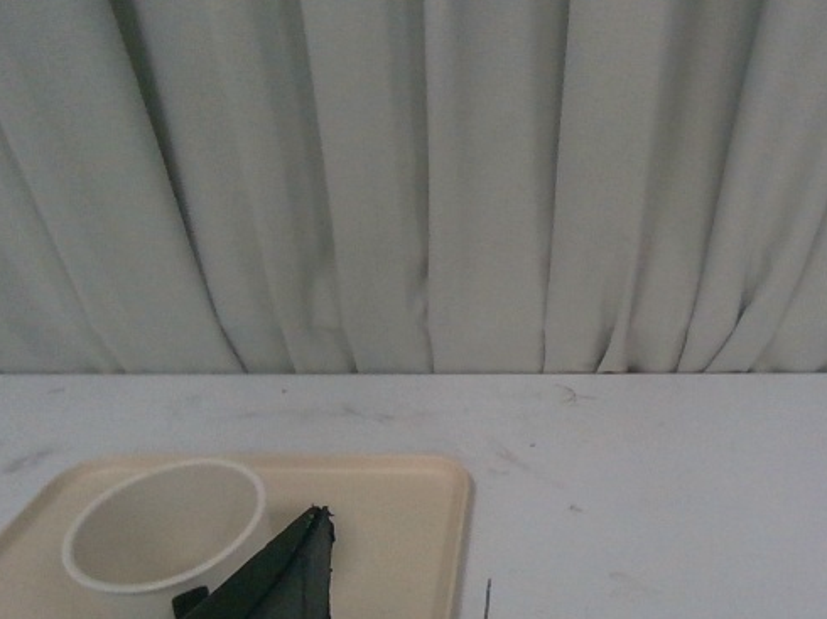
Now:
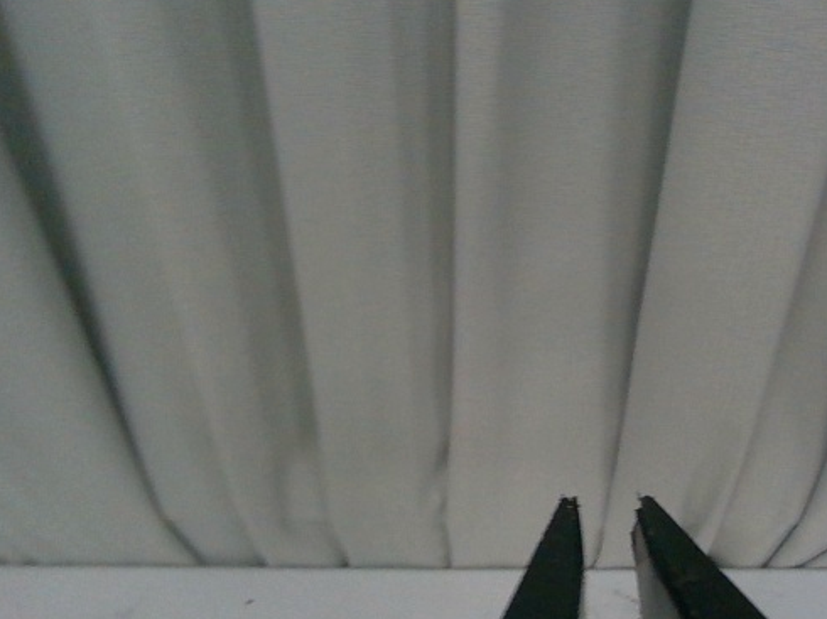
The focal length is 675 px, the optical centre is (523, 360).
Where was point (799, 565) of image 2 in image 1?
[699, 370]
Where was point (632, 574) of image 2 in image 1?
on the gripper
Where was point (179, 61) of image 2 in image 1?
out of view
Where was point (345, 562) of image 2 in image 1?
[353, 367]
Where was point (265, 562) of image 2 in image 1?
[294, 369]
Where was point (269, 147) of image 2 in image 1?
[300, 30]
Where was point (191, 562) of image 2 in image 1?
[239, 370]
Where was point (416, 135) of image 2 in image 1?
[398, 18]
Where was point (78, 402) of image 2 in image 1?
[164, 227]
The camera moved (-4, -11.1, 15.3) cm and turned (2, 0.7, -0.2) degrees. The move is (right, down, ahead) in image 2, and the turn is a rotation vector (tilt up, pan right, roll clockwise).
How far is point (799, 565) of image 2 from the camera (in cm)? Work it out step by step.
In image 1: (699, 370)
Lens distortion: small
With the camera's turn undone = (699, 370) rotated by (-2, -0.7, 0.2) degrees = (690, 394)
Disparity in y = 394 − 565 = -171 px
Pixels from centre = 394 − 360 = 34 px
Depth = (focal length × move down − pixels from centre × move ahead) ÷ disparity = (675 × (-11.1) − 34 × 15.3) ÷ (-171) = (-7492.5 − 520.2) ÷ (-171) = -8012.7 ÷ (-171) = 46.9 cm
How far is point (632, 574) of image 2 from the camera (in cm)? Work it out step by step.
In image 1: it moves with the camera, so can't triangulate
Depth ≈ 7.9 cm
